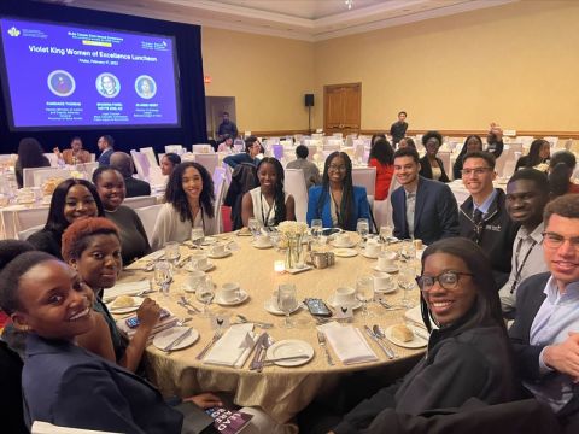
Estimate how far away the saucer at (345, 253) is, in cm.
262.7
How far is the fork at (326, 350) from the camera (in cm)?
160.4
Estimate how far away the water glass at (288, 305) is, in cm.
181.0
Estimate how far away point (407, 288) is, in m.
2.04
